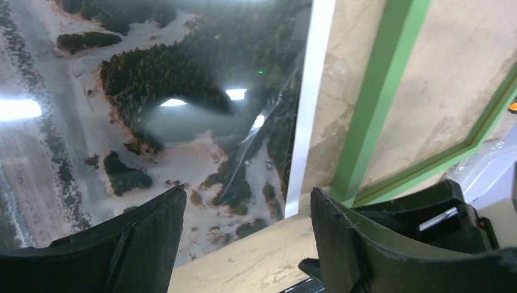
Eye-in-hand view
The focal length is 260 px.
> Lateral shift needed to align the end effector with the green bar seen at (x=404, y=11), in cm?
Right by 10.2 cm
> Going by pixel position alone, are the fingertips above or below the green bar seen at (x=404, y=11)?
Below
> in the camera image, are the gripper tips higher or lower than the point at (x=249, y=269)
Higher
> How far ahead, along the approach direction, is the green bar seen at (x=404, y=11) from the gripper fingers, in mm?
101 mm
